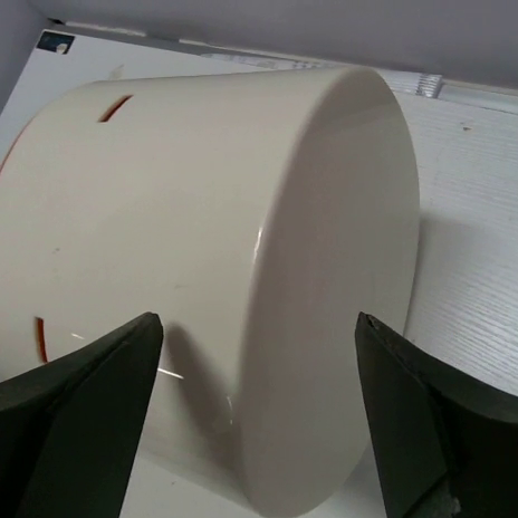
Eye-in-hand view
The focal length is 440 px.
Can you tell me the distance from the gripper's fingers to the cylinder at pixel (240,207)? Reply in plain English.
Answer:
Straight-line range from the fingertips to the cylinder at pixel (240,207): 4.0 centimeters.
